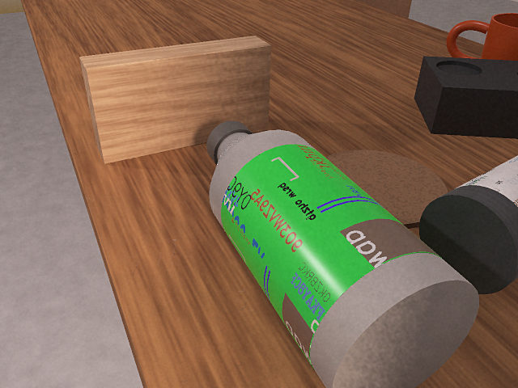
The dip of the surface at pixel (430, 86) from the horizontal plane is 90°.
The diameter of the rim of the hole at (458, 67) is 3.7 cm.
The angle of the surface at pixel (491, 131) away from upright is 0°.
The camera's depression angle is 34°.
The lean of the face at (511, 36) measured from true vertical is 0°.
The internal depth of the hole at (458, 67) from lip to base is 0.4 cm.
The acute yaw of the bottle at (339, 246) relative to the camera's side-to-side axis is 65°.
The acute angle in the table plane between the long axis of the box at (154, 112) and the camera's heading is 62°.
